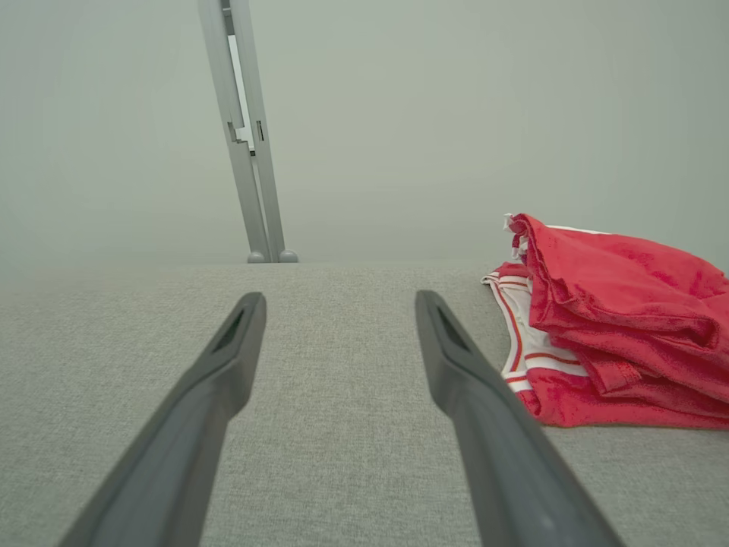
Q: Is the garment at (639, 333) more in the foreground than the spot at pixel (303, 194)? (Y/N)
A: Y.
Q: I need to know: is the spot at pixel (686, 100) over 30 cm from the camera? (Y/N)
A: Y.
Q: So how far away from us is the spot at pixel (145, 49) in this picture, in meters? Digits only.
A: 0.604
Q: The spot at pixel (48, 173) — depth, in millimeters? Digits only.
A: 709
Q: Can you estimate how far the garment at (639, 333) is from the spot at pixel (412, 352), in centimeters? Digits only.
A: 14.5
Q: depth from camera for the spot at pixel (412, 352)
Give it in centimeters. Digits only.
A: 30.4
